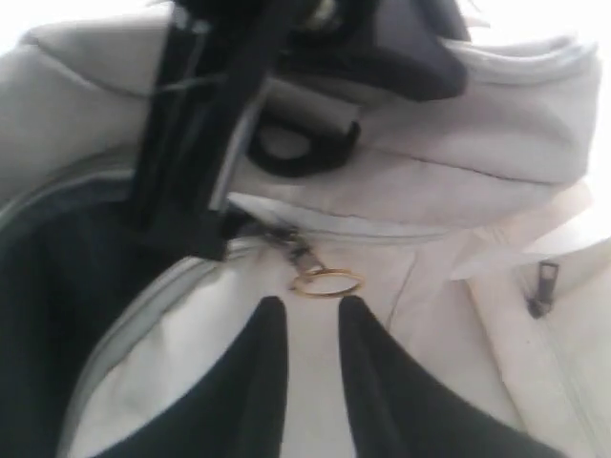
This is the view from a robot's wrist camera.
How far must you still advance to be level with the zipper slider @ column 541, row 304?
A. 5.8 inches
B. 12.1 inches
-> A. 5.8 inches
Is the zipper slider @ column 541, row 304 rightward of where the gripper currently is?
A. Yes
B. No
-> A. Yes
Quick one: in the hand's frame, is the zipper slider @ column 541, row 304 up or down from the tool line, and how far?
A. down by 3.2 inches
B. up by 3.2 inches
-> A. down by 3.2 inches
